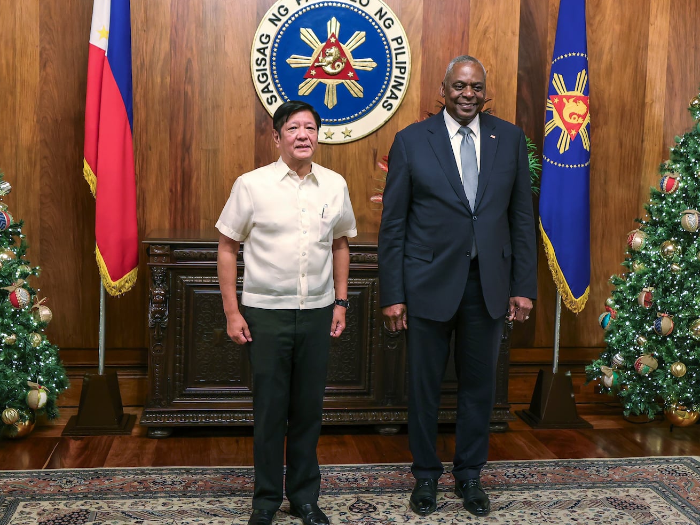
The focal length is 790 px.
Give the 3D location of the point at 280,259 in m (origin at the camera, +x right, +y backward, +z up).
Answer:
(-0.22, -2.57, 0.01)

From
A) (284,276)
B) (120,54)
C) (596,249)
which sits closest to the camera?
(284,276)

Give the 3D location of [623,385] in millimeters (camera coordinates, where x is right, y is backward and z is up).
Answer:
(1475, -4216, -664)

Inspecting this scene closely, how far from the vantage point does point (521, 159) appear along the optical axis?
2890 millimetres

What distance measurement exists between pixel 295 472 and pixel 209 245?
131 cm

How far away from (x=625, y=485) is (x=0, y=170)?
3.14m

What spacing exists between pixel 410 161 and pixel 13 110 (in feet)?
7.72

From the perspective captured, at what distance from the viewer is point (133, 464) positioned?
3.39m

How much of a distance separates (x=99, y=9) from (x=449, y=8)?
180cm

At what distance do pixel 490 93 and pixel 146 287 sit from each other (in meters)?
2.12

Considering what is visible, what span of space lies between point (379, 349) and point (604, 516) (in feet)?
4.45

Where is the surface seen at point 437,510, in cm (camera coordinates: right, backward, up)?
(32, -290, -91)

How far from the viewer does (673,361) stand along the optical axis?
3.90 metres

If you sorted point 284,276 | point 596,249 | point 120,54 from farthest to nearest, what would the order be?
point 596,249 → point 120,54 → point 284,276

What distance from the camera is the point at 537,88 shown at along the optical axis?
175 inches

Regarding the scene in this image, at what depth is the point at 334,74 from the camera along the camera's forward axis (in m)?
4.22

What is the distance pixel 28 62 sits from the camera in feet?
13.3

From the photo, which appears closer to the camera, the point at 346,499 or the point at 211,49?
the point at 346,499

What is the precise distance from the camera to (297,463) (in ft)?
9.02

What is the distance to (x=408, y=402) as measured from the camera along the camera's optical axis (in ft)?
9.93

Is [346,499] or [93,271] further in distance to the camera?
[93,271]

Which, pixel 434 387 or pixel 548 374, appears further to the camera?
pixel 548 374

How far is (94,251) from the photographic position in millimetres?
4211
